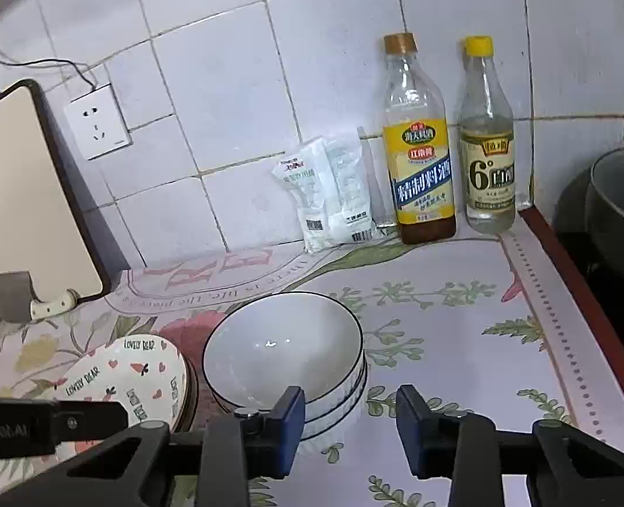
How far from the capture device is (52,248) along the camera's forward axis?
605 mm

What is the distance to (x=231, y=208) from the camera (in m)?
0.608

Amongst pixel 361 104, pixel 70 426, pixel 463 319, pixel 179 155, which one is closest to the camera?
pixel 70 426

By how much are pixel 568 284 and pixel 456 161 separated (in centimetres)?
21.2

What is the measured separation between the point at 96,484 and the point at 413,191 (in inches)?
19.00

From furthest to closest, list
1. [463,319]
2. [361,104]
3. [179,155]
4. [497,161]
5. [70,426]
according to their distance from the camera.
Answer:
1. [179,155]
2. [361,104]
3. [497,161]
4. [463,319]
5. [70,426]

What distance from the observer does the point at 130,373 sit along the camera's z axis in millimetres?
432

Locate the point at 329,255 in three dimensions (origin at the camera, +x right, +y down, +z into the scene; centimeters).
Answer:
(2.2, 0.3, 55.8)

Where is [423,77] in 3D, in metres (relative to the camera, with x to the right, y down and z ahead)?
(0.121, -0.202, 0.449)

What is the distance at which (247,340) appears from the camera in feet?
1.124

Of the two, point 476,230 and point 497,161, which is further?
point 476,230

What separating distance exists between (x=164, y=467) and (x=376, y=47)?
497 mm

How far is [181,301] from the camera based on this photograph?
0.565 meters

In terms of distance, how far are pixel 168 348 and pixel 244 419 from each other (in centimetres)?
35.6

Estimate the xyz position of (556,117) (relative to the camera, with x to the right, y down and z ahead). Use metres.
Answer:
(0.315, -0.189, 0.484)

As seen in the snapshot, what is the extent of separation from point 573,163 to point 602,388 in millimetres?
347

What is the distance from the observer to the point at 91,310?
60.9 cm

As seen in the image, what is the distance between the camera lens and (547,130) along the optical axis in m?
0.497

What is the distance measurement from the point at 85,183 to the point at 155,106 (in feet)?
0.575

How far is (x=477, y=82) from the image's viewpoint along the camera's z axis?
0.445m

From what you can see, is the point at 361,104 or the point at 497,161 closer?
the point at 497,161

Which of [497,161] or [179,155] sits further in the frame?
[179,155]

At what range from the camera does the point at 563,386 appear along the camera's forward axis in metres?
0.313
